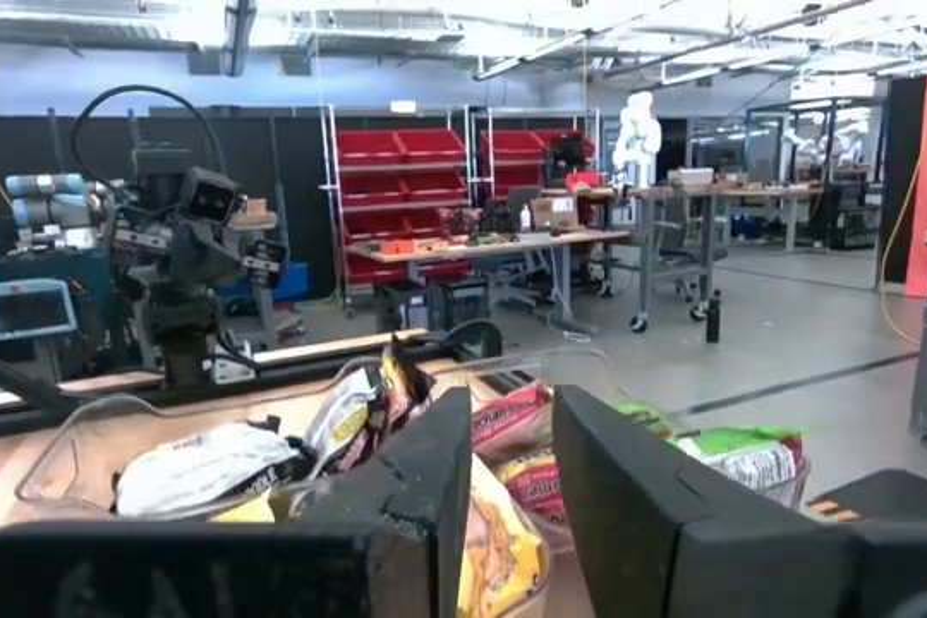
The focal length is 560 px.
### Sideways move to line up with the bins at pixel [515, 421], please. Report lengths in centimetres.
3.1 centimetres to the right

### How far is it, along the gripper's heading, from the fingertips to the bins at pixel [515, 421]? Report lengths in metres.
0.247 metres

